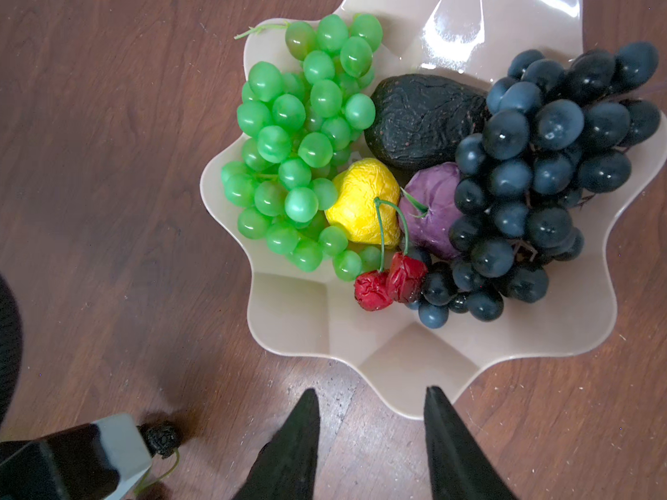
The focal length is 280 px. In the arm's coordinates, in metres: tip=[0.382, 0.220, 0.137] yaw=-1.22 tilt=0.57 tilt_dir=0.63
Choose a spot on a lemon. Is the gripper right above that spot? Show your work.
Lemon: pixel (367, 181)
Where the gripper would land: (394, 338)
Error right in the picture: about -0.014 m
Error up in the picture: about 0.092 m
Picture right, in the arm's axes = (cos(yaw), sin(yaw)) = (cos(-1.22), sin(-1.22)) = (0.344, -0.939)
Picture up, in the arm's axes = (-sin(yaw), cos(yaw)) = (0.939, 0.344)
Move = error right * picture right + error up * picture up = -0.014 * (0.344, -0.939) + 0.092 * (0.939, 0.344) = (0.082, 0.045) m
Goal = tip + move = (0.382, 0.220) + (0.082, 0.045) = (0.464, 0.265) m
Distance to move = sqrt(0.082^2 + 0.045^2) = 0.094 m
Lined up (within 0.02 m)? 0.094 >= 0.02, so no
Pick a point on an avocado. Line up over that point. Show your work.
Avocado: pixel (428, 110)
Where the gripper would land: (394, 338)
Error right in the picture: about 0.024 m
Error up in the picture: about 0.129 m
Picture right, in the arm's axes = (cos(yaw), sin(yaw)) = (cos(-1.22), sin(-1.22)) = (0.344, -0.939)
Picture up, in the arm's axes = (-sin(yaw), cos(yaw)) = (0.939, 0.344)
Move = error right * picture right + error up * picture up = 0.024 * (0.344, -0.939) + 0.129 * (0.939, 0.344) = (0.129, 0.022) m
Goal = tip + move = (0.382, 0.220) + (0.129, 0.022) = (0.511, 0.242) m
Distance to move = sqrt(0.129^2 + 0.022^2) = 0.131 m
Lined up before the move (within 0.02 m)? 0.131 >= 0.02, so no
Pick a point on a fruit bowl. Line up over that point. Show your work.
Fruit bowl: pixel (456, 38)
Where the gripper would land: (394, 338)
Error right in the picture: about 0.044 m
Error up in the picture: about 0.185 m
Picture right, in the arm's axes = (cos(yaw), sin(yaw)) = (cos(-1.22), sin(-1.22)) = (0.344, -0.939)
Picture up, in the arm's axes = (-sin(yaw), cos(yaw)) = (0.939, 0.344)
Move = error right * picture right + error up * picture up = 0.044 * (0.344, -0.939) + 0.185 * (0.939, 0.344) = (0.189, 0.022) m
Goal = tip + move = (0.382, 0.220) + (0.189, 0.022) = (0.571, 0.242) m
Distance to move = sqrt(0.189^2 + 0.022^2) = 0.190 m
Lined up before the move (within 0.02 m)? 0.190 >= 0.02, so no
